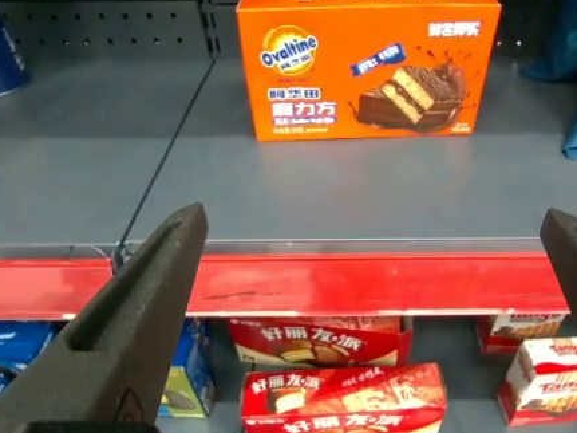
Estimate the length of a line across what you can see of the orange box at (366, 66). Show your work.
Actual size ≈ 17.4 cm
Edges: (244, 66), (486, 66)
Apparent size = 486 - 244 = 242 px
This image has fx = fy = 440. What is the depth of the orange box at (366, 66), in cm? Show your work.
Depth = focal length * actual size / apparent size = 440 * 17.4 / 242 = 31.6 cm
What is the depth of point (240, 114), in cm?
38.2
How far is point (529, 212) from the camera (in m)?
0.293
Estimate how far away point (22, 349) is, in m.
0.514
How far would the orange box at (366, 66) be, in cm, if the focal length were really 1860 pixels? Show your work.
Depth = focal length * actual size / apparent size = 1860 * 17.4 / 242 = 133.7 cm
